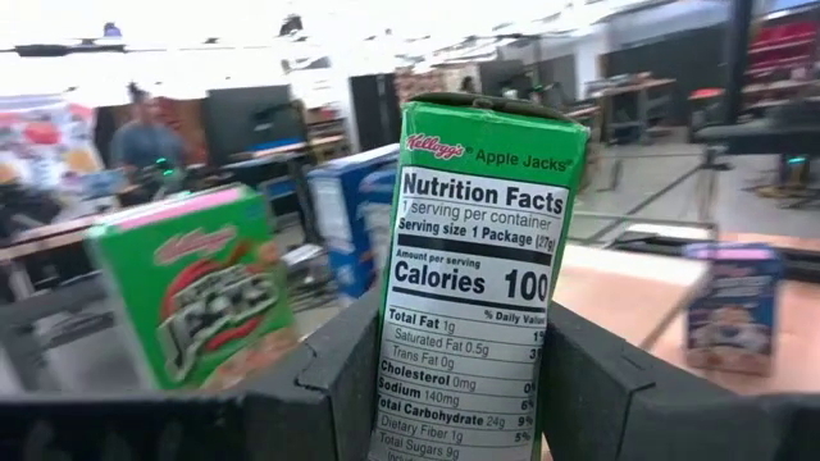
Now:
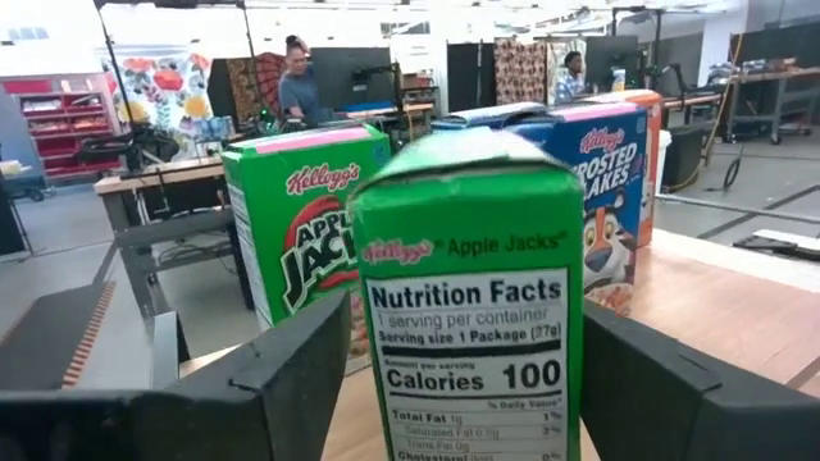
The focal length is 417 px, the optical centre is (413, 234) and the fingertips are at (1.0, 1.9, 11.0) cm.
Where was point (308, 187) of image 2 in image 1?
[180, 254]
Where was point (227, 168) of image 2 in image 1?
[94, 244]
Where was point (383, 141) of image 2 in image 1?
[255, 200]
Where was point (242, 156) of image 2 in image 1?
[105, 233]
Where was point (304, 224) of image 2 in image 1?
[180, 291]
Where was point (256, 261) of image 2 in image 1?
[136, 334]
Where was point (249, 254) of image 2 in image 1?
[127, 327]
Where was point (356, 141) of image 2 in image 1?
[228, 203]
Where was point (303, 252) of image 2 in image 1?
[183, 318]
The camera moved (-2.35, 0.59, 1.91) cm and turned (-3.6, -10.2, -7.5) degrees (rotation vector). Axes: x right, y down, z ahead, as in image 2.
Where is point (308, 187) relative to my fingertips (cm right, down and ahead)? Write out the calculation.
Same point in image 1: (180, 254)
Lens distortion: small
Without the rotation = (180, 254) rotated by (3.6, 10.2, 7.5) degrees = (270, 204)
Shift in x = 270 − 308 = -38 px
Pixels from centre = 270 − 413 = -143 px
Depth = (focal length × move right − pixels from centre × move ahead) / shift = (417 × (-2.35) − (-143) × 1.91) / (-38) = (-979.95 − (-273.13)) / (-38) = -706.82 / (-38) = 18.6 cm
Right of the camera = (x − centre x) × depth / focal length = (308 − 413) × 18.6 / 417 = -4.7 cm
Down from the camera = (y − centre y) × depth / focal length = (187 − 234) × 18.6 / 417 = -2.1 cm
Offset = (right, down, depth) − fingertips = (-4.7, -2.1, 18.6) − (1.0, 1.9, 11.0) = (-5.7, -4.0, 7.6) cm
Between the fingers? no
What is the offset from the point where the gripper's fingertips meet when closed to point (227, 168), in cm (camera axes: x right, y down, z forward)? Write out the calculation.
Same point in image 1: (94, 244)
Lens distortion: small, but the point shifts too little to triangulate reliably
Depth by eye ≈ 18.5 cm
Right of the camera = (x − centre x) × depth / focal length = (227 − 413) × 18.5 / 417 = -8.3 cm
Down from the camera = (y − centre y) × depth / focal length = (168 − 234) × 18.5 / 417 = -2.9 cm
Offset = (right, down, depth) − fingertips = (-8.3, -2.9, 18.5) − (1.0, 1.9, 11.0) = (-9.3, -4.8, 7.5) cm
Between the fingers? no
